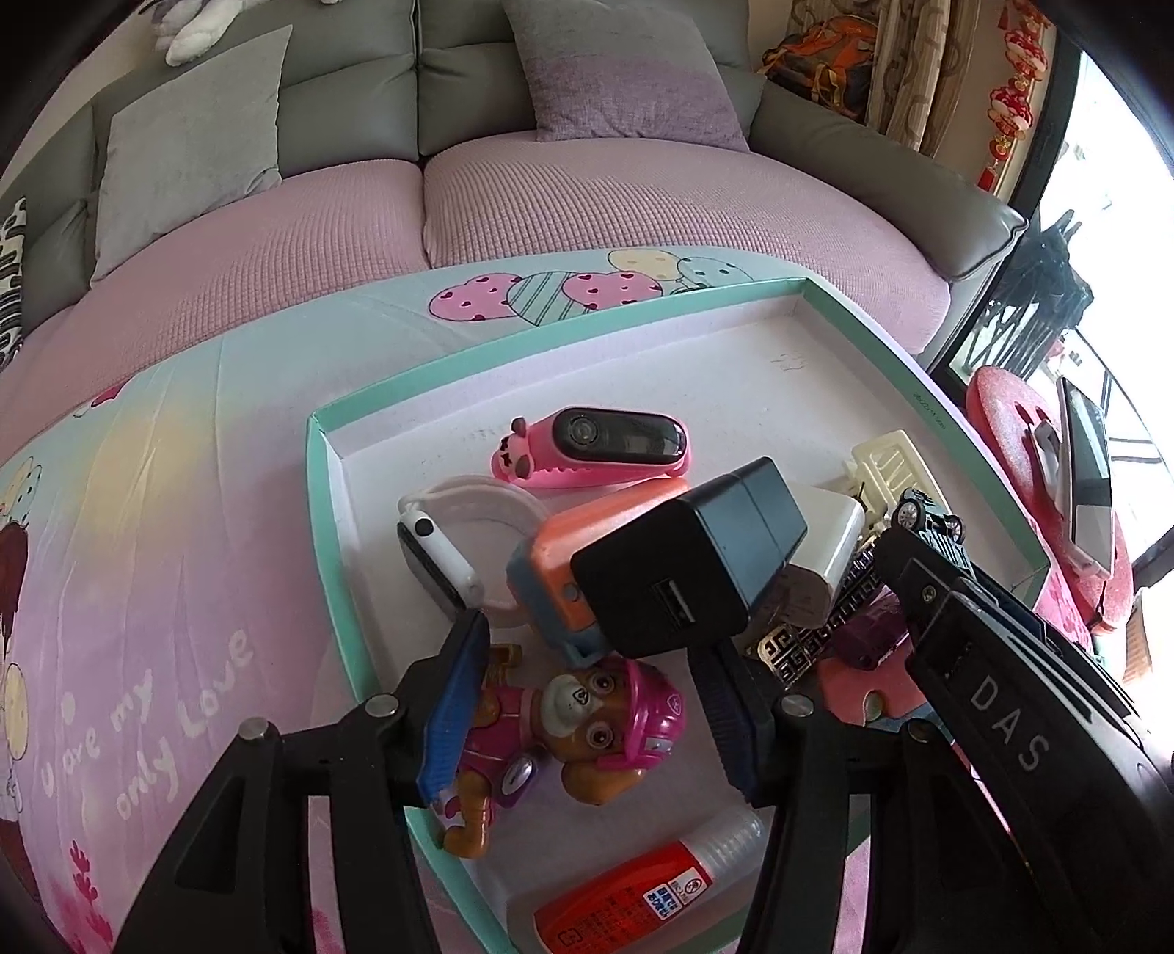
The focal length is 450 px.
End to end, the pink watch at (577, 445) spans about 64 millimeters.
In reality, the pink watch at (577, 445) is 26 millimeters wide.
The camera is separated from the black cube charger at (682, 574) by 90 millimeters.
